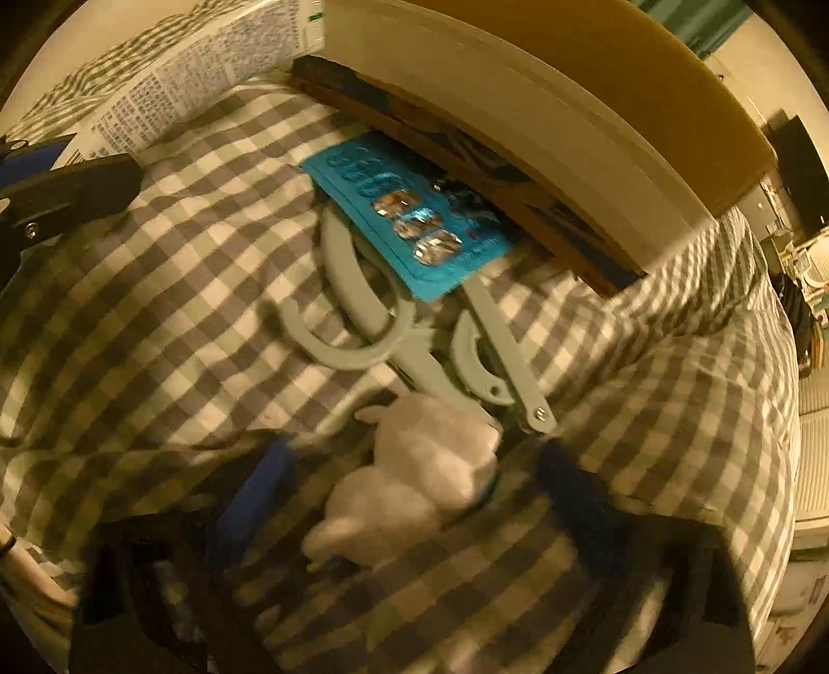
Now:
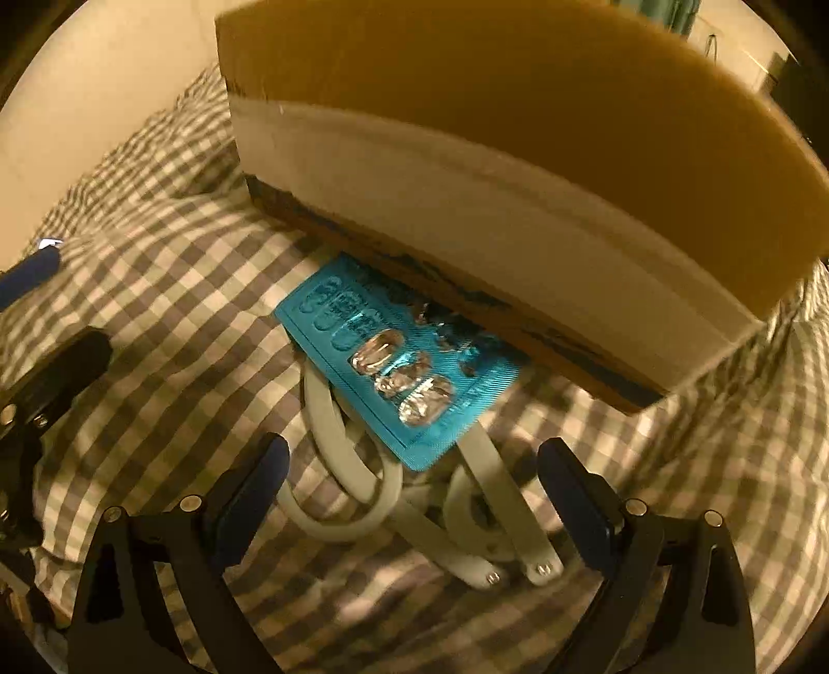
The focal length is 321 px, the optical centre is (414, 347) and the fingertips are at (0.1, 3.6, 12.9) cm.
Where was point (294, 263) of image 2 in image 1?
[325, 132]
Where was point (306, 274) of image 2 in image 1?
[334, 142]
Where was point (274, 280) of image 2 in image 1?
[305, 140]
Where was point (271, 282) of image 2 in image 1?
[301, 141]
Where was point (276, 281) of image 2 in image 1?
[306, 142]
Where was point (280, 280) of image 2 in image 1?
[310, 141]
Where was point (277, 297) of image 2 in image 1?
[304, 154]
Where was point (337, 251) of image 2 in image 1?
[368, 128]
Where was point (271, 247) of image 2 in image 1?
[308, 113]
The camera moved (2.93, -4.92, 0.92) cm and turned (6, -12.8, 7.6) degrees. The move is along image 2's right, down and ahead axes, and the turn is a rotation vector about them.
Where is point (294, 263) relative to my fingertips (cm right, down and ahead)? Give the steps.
In image 1: (325, 132)
Lens distortion: too large to triangulate
Estimated depth ≈ 13.8 cm
Right of the camera ≈ -5.6 cm
Down from the camera ≈ -3.9 cm
Offset = (right, down, depth) - fingertips = (-5.6, -3.9, 13.8) - (0.1, 3.6, 12.9) = (-5.7, -7.5, 0.9) cm
Is that point where the fingertips would close? no
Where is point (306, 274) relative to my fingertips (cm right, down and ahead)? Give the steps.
In image 1: (334, 142)
Lens distortion: too large to triangulate
Estimated depth ≈ 14.0 cm
Right of the camera ≈ -5.0 cm
Down from the camera ≈ -3.4 cm
Offset = (right, down, depth) - fingertips = (-5.0, -3.4, 14.0) - (0.1, 3.6, 12.9) = (-5.1, -7.0, 1.1) cm
Is that point where the fingertips would close? no
